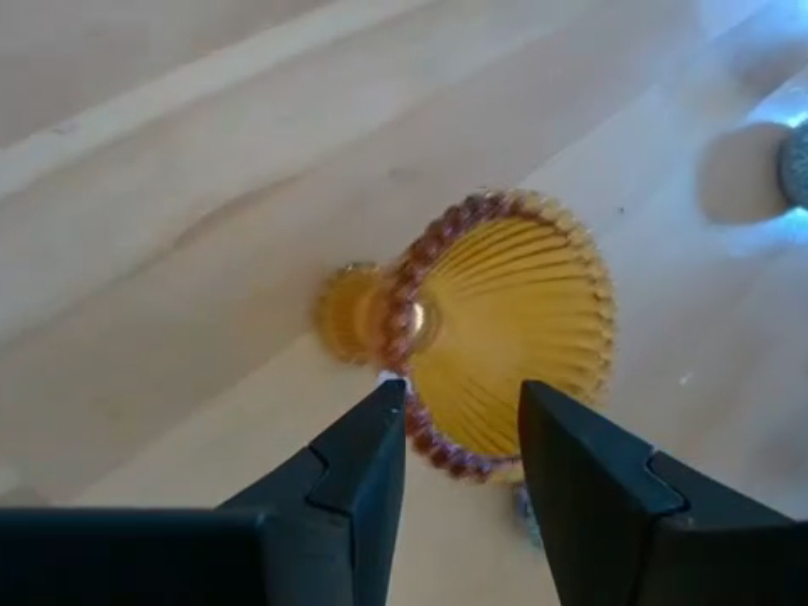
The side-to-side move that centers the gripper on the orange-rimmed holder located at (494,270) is 1.1 cm to the right.
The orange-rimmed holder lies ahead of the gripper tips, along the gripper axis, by 3.9 cm.
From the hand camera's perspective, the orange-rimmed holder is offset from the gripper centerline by 1.7 cm up.
